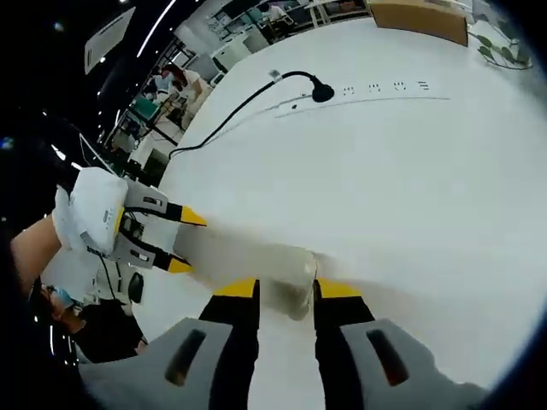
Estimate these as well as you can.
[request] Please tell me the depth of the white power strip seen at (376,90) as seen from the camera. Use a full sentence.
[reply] The distance between the lens and the white power strip seen at (376,90) is 21 cm.
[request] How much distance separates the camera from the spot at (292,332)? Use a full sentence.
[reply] Looking through the camera, the spot at (292,332) is about 15 cm away.
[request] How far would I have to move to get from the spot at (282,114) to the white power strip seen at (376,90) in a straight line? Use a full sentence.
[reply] A straight line from the spot at (282,114) to the white power strip seen at (376,90) would be 17 cm long.
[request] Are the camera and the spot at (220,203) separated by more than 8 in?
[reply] Yes.
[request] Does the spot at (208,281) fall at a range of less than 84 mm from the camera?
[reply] No.
